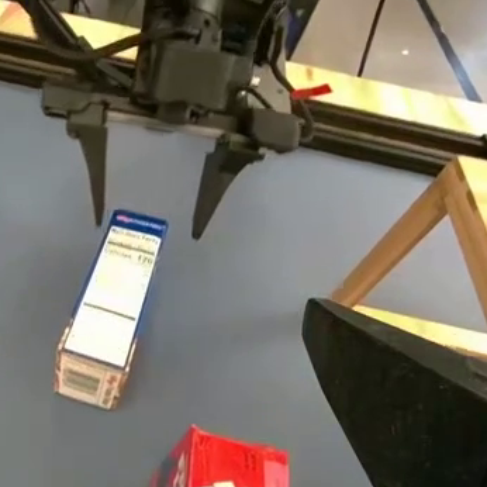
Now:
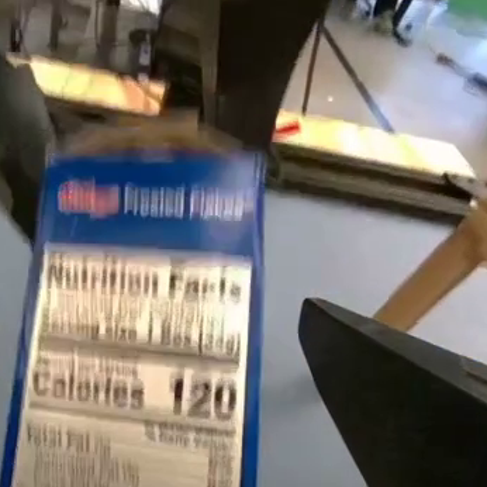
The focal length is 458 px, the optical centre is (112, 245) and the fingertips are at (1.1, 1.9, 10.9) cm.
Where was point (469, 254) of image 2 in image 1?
[438, 203]
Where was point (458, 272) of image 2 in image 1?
[429, 221]
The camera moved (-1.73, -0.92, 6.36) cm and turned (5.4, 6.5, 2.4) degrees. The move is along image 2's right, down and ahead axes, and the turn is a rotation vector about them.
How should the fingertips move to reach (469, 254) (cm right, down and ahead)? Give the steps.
Match in image 1: (438, 203)
Lens distortion: small
With the camera's turn undone = (438, 203) rotated by (-5.4, -6.5, -2.4) degrees = (363, 236)
Parallax in x = 363 - 469 = -106 px
Pixels from centre = 363 - 112 = 251 px
Depth = (focal length * move right - pixels from centre * move ahead) / parallax = (458 * (-1.73) - 251 * 6.36) / (-106) = (-792.34 - 1596.36) / (-106) = -2388.7 / (-106) = 22.5 cm
Right of the camera: about 17.8 cm
Down from the camera: about 0.4 cm
From the fingertips = (right, down, depth) - fingertips = (17.8, 0.4, 22.5) - (1.1, 1.9, 10.9) = (16.7, -1.5, 11.6) cm
Between the fingers? no
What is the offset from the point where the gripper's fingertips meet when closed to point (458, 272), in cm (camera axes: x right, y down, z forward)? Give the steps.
Match in image 1: (429, 221)
Lens distortion: small
With the camera's turn undone = (429, 221) rotated by (-5.4, -6.5, -2.4) degrees = (357, 253)
Parallax in x = 357 - 458 = -101 px
Pixels from centre = 357 - 112 = 245 px
Depth = (focal length * move right - pixels from centre * move ahead) / parallax = (458 * (-1.73) - 245 * 6.36) / (-101) = (-792.34 - 1558.2) / (-101) = -2350.54 / (-101) = 23.3 cm
Right of the camera: about 17.8 cm
Down from the camera: about 1.4 cm
From the fingertips = (right, down, depth) - fingertips = (17.8, 1.4, 23.3) - (1.1, 1.9, 10.9) = (16.7, -0.5, 12.4) cm
Between the fingers? no
